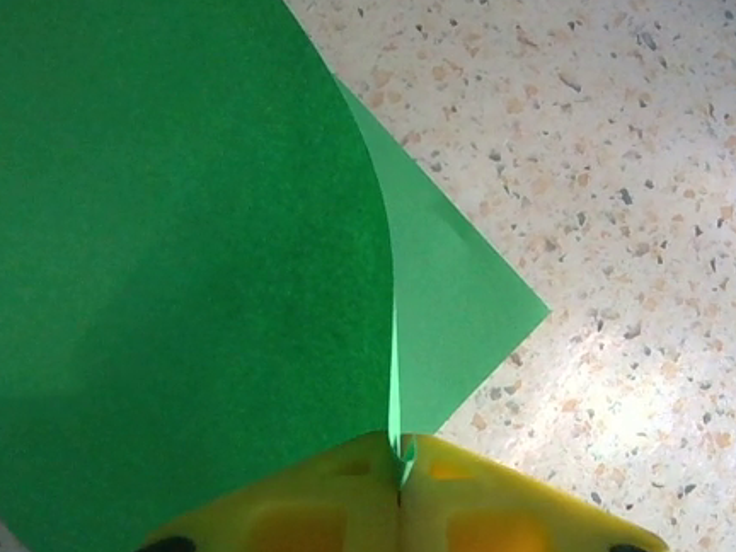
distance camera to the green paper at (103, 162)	124 millimeters
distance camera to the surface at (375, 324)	133 millimeters
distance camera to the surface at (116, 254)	123 millimeters
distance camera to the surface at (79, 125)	123 millimeters
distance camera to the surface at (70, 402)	120 millimeters
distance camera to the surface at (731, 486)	152 millimeters
